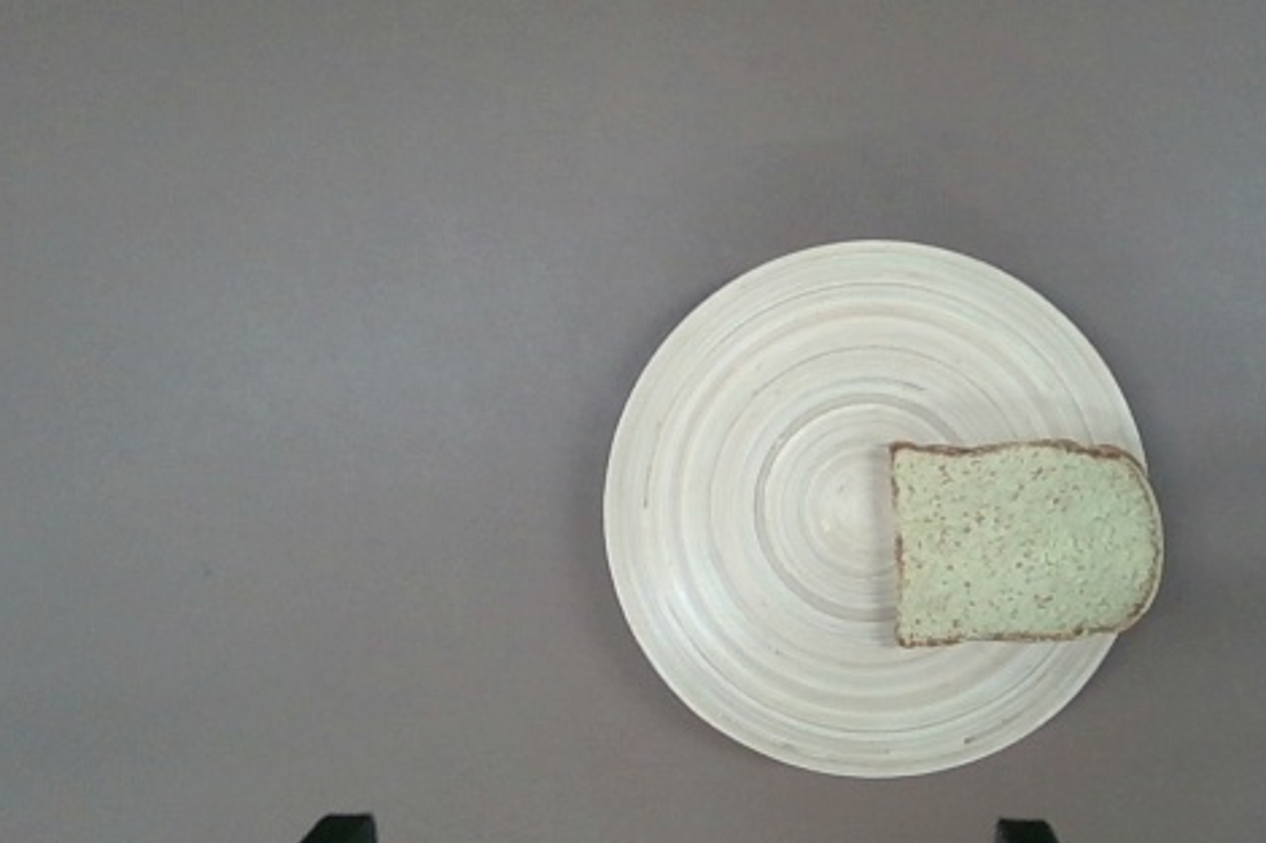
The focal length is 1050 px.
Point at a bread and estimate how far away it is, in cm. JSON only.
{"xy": [1027, 540], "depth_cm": 57.6}
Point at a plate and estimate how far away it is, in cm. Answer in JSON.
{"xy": [860, 346], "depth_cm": 59.5}
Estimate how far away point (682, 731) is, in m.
0.64
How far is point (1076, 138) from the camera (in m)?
0.60
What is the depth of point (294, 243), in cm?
61.9
